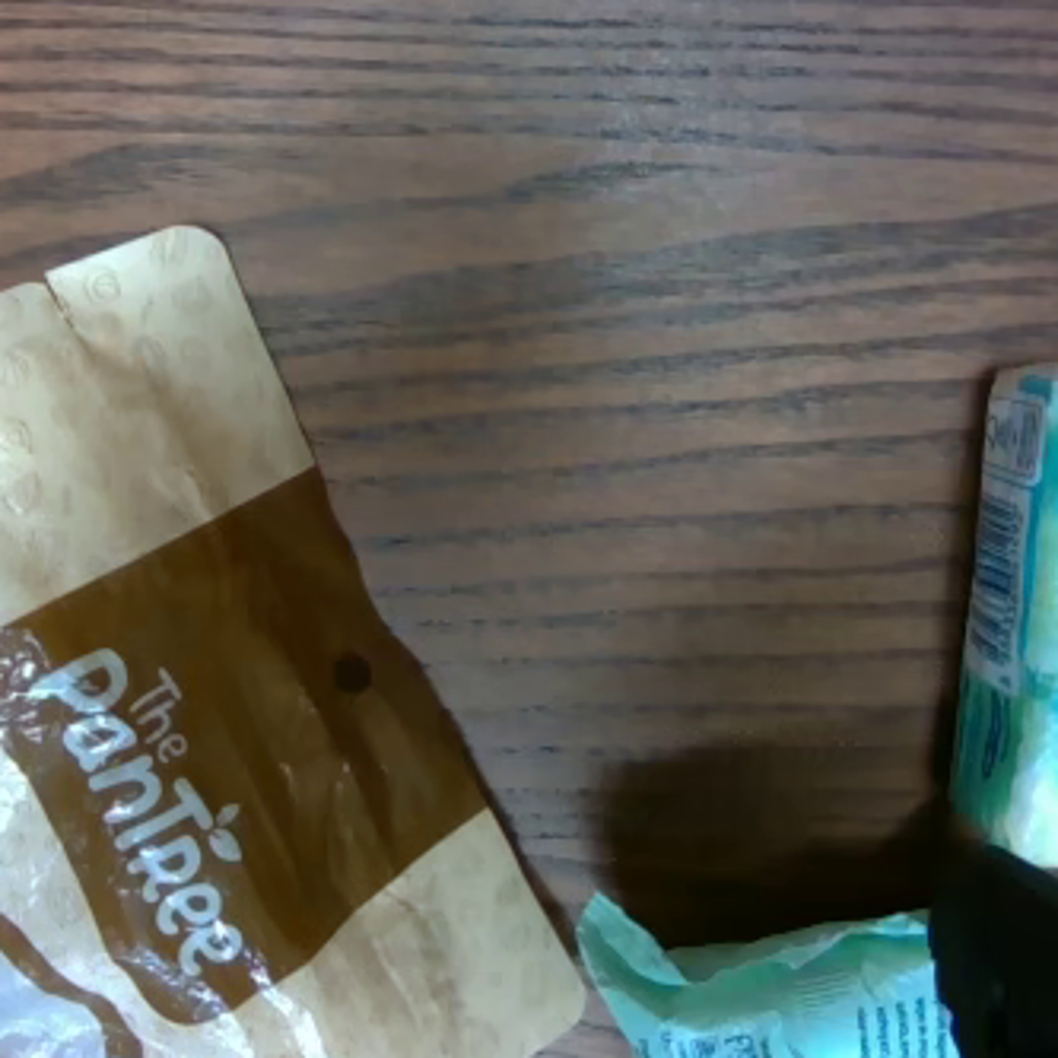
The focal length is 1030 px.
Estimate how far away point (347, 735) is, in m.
0.17
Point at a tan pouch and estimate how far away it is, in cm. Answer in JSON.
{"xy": [39, 665], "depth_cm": 14.7}
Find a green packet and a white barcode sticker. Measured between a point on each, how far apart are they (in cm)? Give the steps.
Green packet: pixel (802, 1011), depth ≈ 15.5 cm
White barcode sticker: pixel (1005, 500), depth ≈ 15.6 cm
Difference in the image plane ≈ 8.4 cm
Depth difference = 15.6 − 15.5 = 0.1 cm
Distance = √(difference in the image plane² + depth difference²) = √(8.4² + 0.1²) = 8.4 cm
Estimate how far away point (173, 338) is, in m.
0.16
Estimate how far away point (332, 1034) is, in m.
0.17
